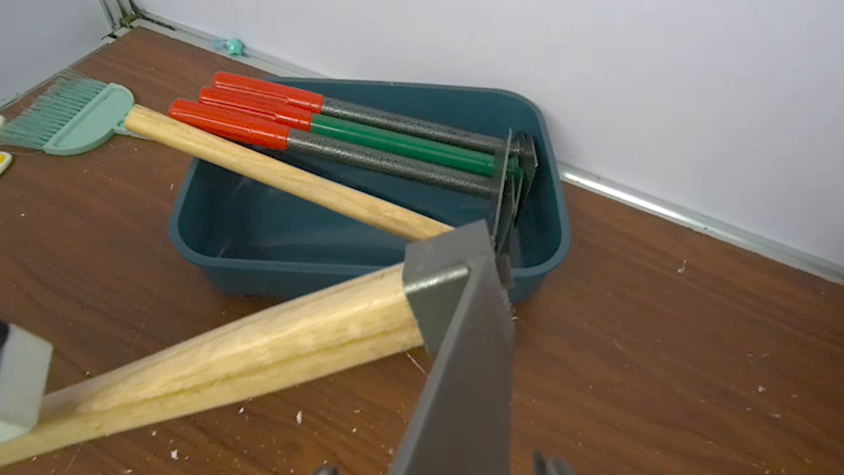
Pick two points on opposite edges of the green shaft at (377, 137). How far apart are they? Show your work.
Real size ≈ 20.2 cm
Edges: (311, 122), (494, 166)
Size in pixels = √((494 − 311)² + (166 − 122)²) = 188 px
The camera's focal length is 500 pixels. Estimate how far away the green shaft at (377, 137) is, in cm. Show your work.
Depth = focal length × real size ÷ size in pixels = 500 × 20.2 ÷ 188 = 53.7 cm
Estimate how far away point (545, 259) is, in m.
0.462
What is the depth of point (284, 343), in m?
0.180
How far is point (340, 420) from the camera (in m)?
0.409
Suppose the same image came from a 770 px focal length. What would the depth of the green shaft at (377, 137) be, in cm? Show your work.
Depth = focal length × real size ÷ size in pixels = 770 × 20.2 ÷ 188 = 82.7 cm
